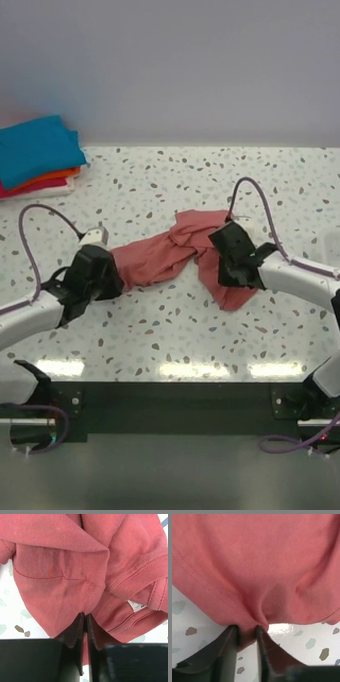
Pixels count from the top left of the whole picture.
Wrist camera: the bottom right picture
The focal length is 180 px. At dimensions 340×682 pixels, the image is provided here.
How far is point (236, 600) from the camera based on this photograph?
0.494 ft

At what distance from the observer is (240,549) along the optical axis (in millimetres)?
146

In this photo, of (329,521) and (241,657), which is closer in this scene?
(241,657)

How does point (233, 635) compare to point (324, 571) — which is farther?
point (324, 571)

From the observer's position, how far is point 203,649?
3.60 inches

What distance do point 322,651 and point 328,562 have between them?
111 millimetres

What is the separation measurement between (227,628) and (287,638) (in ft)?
0.286

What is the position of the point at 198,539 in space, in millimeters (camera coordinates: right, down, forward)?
(-46, -46, 144)

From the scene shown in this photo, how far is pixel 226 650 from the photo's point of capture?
94 mm

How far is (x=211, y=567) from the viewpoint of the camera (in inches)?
5.76

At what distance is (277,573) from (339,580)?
58 mm

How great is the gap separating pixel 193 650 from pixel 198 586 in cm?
6.3

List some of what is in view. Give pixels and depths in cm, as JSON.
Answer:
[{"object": "flat fabric", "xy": [267, 564], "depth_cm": 14.5}]

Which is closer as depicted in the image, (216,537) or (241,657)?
(241,657)

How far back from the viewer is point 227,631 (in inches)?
4.91

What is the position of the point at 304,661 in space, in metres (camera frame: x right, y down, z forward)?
(0.055, 0.072, 0.205)

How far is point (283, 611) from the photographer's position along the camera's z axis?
153mm

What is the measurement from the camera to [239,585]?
0.484 feet
